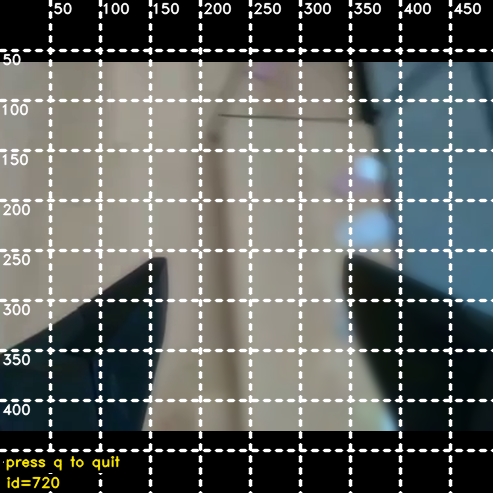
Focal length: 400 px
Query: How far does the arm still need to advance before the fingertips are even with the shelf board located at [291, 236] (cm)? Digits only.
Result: 30.5
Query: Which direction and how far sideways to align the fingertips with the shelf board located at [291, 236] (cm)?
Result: right by 7.6
